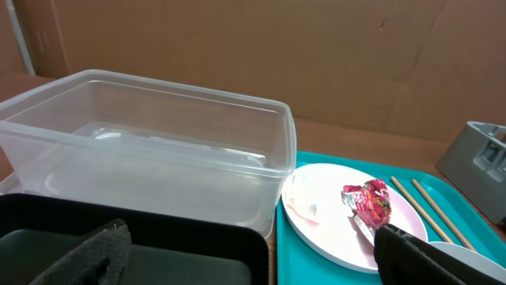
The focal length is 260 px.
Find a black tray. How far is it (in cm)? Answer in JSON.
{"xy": [158, 245], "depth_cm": 26.2}
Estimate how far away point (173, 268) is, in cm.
24.6
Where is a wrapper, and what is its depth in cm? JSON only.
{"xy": [369, 201], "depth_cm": 33.5}
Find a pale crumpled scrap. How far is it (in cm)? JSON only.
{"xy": [304, 203], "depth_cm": 34.9}
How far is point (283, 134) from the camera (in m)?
0.340
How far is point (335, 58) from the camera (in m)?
0.550
